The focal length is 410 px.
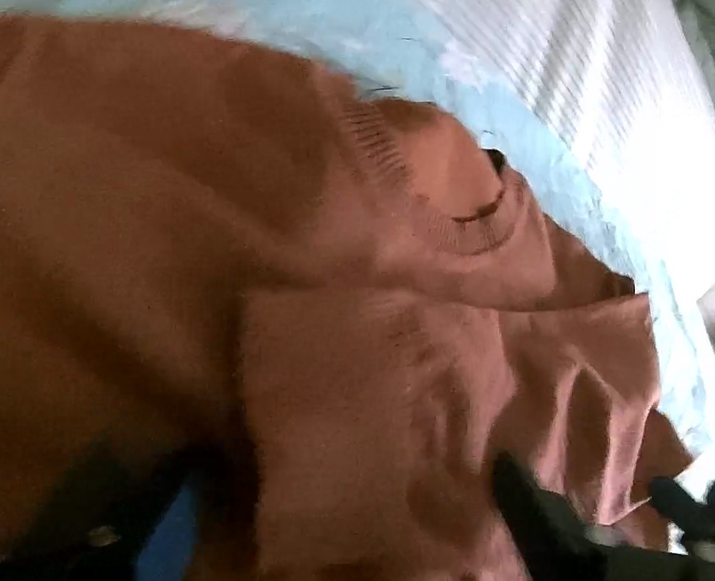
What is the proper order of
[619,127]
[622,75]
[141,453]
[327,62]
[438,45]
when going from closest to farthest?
[141,453] → [327,62] → [438,45] → [622,75] → [619,127]

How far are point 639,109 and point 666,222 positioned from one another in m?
0.23

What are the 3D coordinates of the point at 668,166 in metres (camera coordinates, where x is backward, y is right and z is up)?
(-0.420, 0.413, 0.181)

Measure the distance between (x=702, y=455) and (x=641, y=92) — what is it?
15.73 inches

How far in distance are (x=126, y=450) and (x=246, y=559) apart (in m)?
0.04

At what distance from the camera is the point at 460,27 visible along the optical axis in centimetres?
30.5

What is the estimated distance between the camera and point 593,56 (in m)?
0.31

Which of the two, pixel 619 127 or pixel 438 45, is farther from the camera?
pixel 619 127

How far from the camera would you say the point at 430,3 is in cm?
28.7

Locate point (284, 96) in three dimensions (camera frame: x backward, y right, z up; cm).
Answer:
(-14.7, -2.8, 7.6)

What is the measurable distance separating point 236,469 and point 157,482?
21mm

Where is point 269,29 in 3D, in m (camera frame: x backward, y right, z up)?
(-0.186, -0.046, 0.142)

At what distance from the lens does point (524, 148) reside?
12.17 inches

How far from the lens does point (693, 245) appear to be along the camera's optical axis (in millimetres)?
542

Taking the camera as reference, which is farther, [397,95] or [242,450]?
[397,95]

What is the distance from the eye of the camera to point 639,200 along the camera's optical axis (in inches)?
18.32

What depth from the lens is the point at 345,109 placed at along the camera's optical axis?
0.16 meters

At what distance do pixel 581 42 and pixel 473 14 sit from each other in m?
0.11

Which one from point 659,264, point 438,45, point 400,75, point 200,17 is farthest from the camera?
point 659,264

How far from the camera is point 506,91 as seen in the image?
0.33m

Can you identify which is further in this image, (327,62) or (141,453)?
(327,62)

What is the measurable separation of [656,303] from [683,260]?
332mm

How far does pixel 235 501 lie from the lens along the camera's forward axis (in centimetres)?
8.7
